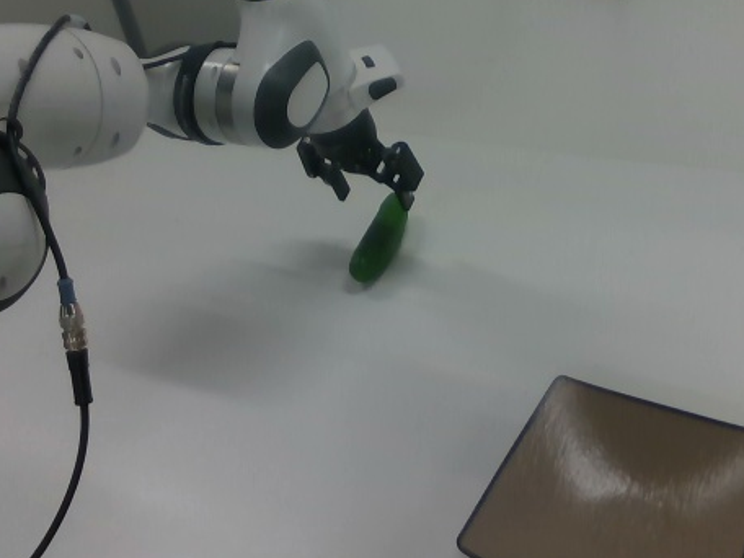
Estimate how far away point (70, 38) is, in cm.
73.4
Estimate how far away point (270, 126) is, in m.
0.945
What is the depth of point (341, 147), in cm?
110.3
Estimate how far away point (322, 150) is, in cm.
111.7
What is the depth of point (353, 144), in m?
1.105
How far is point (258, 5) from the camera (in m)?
0.954
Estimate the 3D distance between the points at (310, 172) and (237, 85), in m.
0.284
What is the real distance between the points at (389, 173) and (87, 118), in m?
0.484
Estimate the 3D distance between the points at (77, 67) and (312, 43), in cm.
31.0
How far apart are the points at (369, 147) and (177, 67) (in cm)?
24.5
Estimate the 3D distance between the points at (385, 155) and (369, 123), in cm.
4.4
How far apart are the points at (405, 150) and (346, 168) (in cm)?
8.5
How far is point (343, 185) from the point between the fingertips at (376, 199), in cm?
4.6
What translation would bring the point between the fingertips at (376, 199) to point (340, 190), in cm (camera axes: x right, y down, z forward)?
-4.5, -1.2, 0.4
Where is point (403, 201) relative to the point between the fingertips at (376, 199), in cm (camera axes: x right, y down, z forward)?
3.5, 0.1, -4.2
